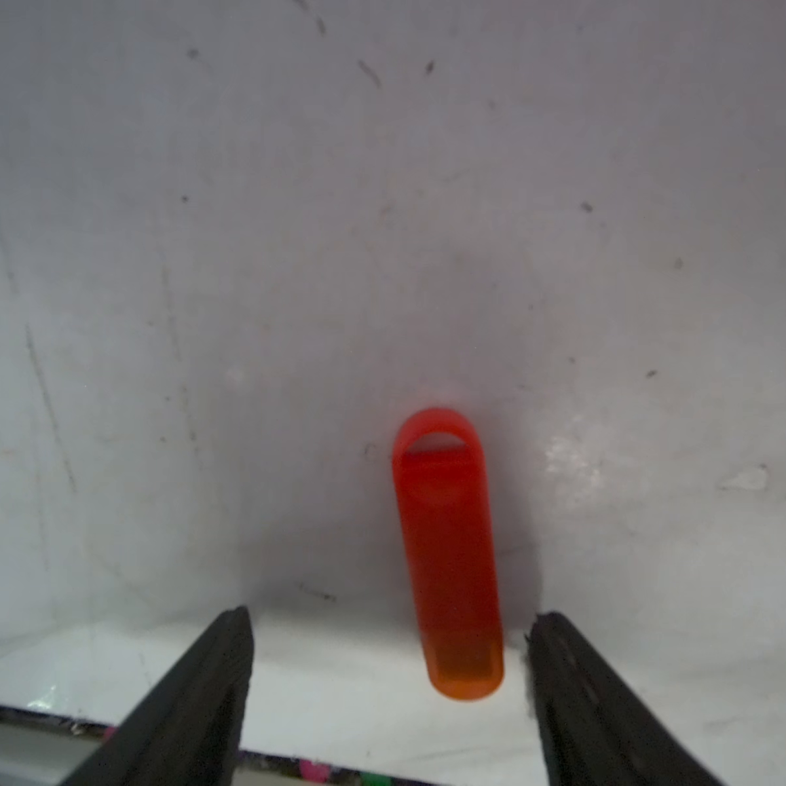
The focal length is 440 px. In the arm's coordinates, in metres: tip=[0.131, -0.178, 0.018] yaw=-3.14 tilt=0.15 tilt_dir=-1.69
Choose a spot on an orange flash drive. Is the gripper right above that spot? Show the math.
Orange flash drive: pixel (449, 557)
Where the gripper would land: (398, 613)
Error right in the picture: about 0.009 m
Error up in the picture: about 0.021 m
Picture right, in the arm's axes = (cos(yaw), sin(yaw)) = (cos(-3.14), sin(-3.14)) = (-1.000, -0.002)
Picture up, in the arm's axes = (-sin(yaw), cos(yaw)) = (0.002, -1.000)
Move = error right * picture right + error up * picture up = 0.009 * (-1.000, -0.002) + 0.021 * (0.002, -1.000) = (-0.009, -0.021) m
Goal = tip + move = (0.131, -0.178) + (-0.009, -0.021) = (0.122, -0.199) m
Distance to move = sqrt((-0.009)^2 + (-0.021)^2) = 0.023 m
Lined up (within 0.02 m)? 0.023 >= 0.02, so no
